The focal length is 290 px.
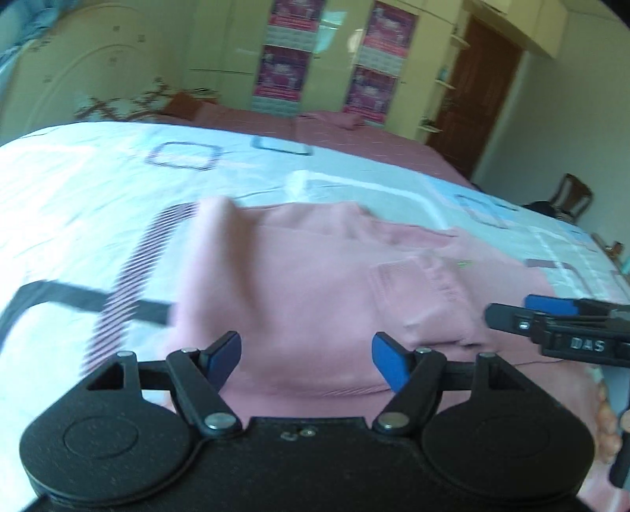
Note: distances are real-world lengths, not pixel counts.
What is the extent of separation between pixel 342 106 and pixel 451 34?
49.11 inches

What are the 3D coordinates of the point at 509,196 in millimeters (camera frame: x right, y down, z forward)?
(2234, -787, 2626)

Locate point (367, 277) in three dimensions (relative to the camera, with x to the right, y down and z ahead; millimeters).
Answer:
(56, 10, 273)

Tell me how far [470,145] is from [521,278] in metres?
3.34

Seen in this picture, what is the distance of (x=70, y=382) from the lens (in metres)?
0.13

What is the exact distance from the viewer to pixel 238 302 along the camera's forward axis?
0.21 m

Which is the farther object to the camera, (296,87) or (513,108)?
(513,108)

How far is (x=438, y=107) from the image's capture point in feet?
8.45

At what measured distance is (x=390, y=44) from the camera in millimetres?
1801

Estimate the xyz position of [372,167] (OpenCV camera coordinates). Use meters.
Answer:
(0.122, -0.188, 0.522)

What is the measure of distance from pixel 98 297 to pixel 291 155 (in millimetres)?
386

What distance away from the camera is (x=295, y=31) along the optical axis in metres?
1.72

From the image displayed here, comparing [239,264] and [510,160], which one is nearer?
[239,264]

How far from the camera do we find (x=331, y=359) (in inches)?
7.84

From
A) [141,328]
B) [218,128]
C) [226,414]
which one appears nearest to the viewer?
[226,414]

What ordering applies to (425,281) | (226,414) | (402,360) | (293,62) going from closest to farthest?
1. (226,414)
2. (402,360)
3. (425,281)
4. (293,62)

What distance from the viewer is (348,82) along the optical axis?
204.5cm

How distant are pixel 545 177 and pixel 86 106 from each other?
3496 mm

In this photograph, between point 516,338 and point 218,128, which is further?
point 218,128

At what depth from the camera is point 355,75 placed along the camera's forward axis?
2.00m

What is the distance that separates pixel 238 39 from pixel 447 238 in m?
2.32

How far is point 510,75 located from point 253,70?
288.4cm

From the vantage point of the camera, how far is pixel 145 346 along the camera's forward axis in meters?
0.17
